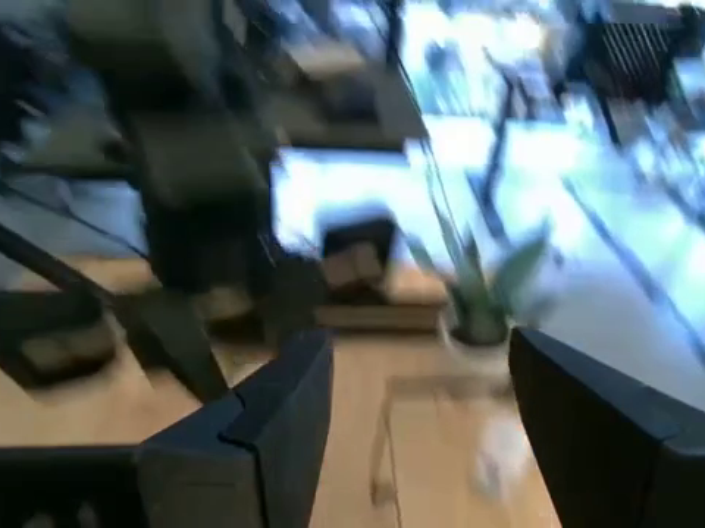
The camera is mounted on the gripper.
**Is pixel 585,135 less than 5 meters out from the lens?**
yes

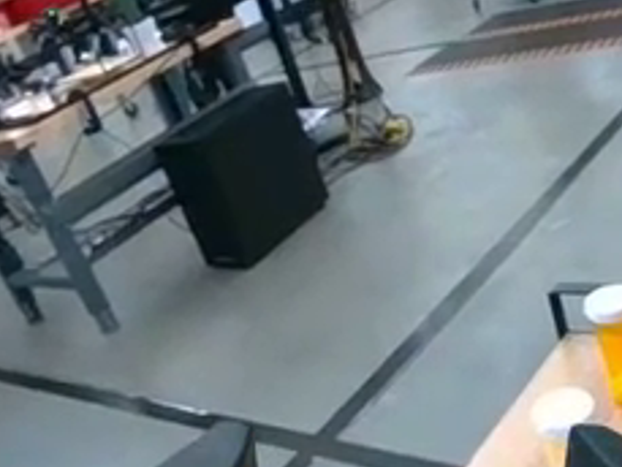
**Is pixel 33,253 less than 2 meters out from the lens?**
no

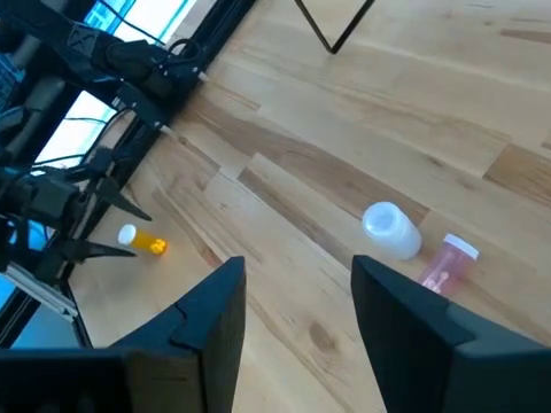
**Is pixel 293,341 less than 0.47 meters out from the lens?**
yes

